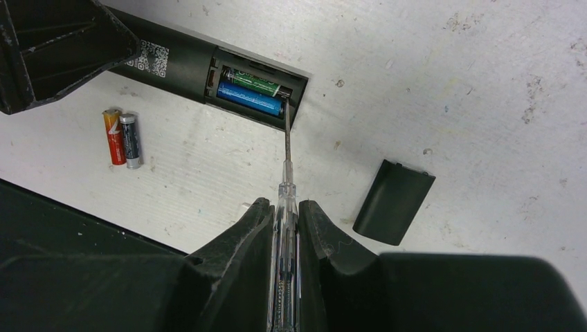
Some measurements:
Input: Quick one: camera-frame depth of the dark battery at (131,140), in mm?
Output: 225
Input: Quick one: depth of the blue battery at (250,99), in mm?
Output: 197
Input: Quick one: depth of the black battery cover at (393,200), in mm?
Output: 222
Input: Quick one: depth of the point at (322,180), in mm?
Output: 229
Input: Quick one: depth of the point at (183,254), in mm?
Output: 279
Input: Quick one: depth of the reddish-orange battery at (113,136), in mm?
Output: 224
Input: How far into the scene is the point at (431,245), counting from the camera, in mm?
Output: 243
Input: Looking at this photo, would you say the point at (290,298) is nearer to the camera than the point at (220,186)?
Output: Yes
